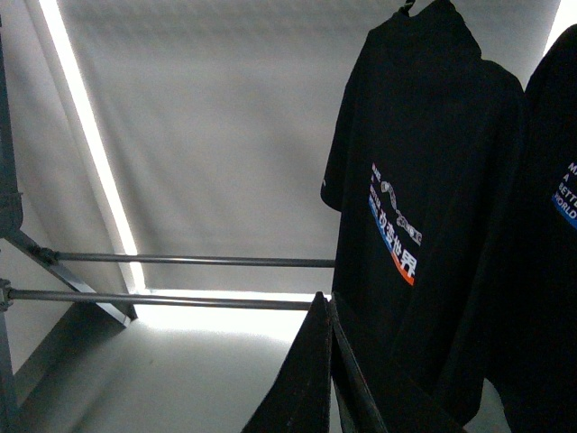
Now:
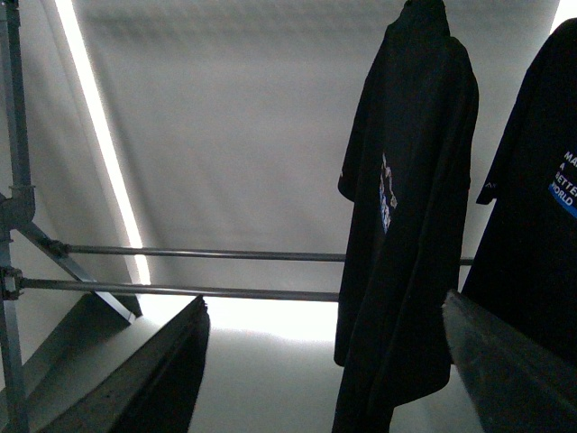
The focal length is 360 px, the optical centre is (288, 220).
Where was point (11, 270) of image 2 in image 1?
[0, 281]
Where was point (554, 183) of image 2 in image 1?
[557, 194]
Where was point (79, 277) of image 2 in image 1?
[72, 284]
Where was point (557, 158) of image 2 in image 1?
[561, 168]
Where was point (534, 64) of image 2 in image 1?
[539, 69]
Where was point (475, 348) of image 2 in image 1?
on the gripper
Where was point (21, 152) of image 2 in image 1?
[6, 160]
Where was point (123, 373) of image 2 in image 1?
on the gripper
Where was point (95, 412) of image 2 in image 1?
on the gripper
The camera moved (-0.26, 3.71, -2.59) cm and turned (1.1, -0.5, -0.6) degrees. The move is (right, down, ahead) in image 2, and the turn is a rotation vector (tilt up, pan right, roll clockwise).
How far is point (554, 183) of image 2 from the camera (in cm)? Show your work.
In image 1: (557, 194)
Lens distortion: small
With the camera's turn undone = (557, 194) rotated by (-1.1, 0.5, 0.6) degrees = (562, 204)
Parallax in y = 204 − 183 = 21 px
Pixels from centre = 204 − 220 = -16 px
Depth = (focal length × move down − pixels from centre × move ahead) / parallax = (360 × 3.71 − (-16) × (-2.59)) / 21 = (1335.6 − 41.44) / 21 = 1294.16 / 21 = 61.6 cm
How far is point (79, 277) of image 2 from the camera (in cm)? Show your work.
In image 1: (72, 284)
Lens distortion: small
With the camera's turn undone = (72, 284) rotated by (-1.1, 0.5, 0.6) degrees = (75, 289)
Parallax in y = 289 − 277 = 12 px
Pixels from centre = 289 − 220 = 69 px
Depth = (focal length × move down − pixels from centre × move ahead) / parallax = (360 × 3.71 − 69 × (-2.59)) / 12 = (1335.6 − (-178.71)) / 12 = 1514.31 / 12 = 126.2 cm
